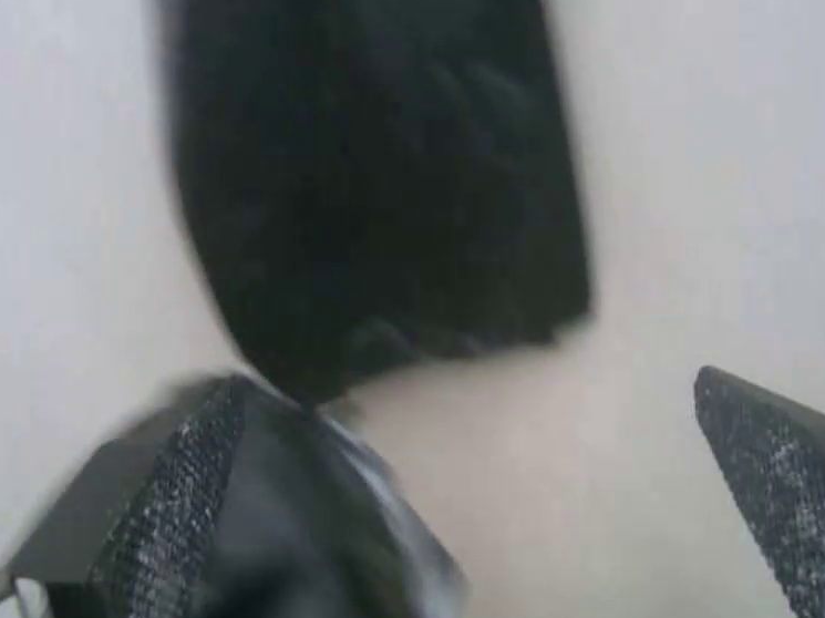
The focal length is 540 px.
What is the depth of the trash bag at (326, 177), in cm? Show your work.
Physical size ≈ 29.8 cm
Edges: (181, 202), (565, 137)
Size in the image = √((565 - 181)² + (202 - 137)²) = 389 px
Depth = focal length × physical size / size in the image = 540 × 29.8 / 389 = 41.4 cm
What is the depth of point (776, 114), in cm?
33.1
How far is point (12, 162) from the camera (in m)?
0.511
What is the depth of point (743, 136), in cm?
34.1
